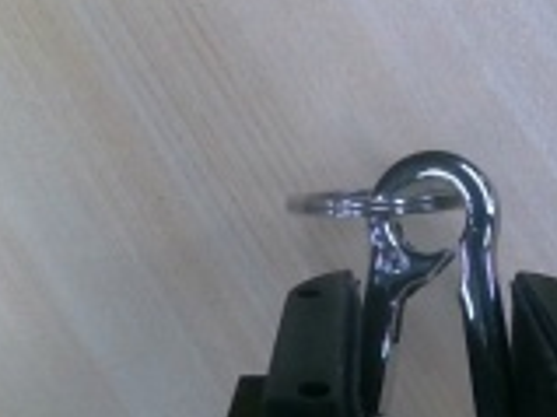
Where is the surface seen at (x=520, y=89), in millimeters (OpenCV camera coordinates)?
(44, -22, 137)

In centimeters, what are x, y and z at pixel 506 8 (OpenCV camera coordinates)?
(4.1, -3.6, 13.7)

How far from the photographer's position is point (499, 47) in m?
0.14

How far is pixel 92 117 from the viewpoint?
15.1cm

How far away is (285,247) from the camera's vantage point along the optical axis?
14.5 centimetres

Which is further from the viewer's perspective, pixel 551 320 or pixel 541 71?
pixel 541 71

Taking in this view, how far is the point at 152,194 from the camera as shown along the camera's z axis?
150 mm

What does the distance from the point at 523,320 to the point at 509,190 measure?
5.0cm

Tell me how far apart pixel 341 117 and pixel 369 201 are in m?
0.03

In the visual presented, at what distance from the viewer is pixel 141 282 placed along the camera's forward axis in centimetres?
15.0

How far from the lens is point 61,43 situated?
152 millimetres

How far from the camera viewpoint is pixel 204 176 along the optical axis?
14.8cm

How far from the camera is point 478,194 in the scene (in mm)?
109

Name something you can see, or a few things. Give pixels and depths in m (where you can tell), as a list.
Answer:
- thin split ring (348, 201)
- carabiner clip (436, 345): 0.137 m

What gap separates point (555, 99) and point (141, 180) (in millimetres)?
78

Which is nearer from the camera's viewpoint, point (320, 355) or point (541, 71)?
point (320, 355)

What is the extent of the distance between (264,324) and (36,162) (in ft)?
0.17
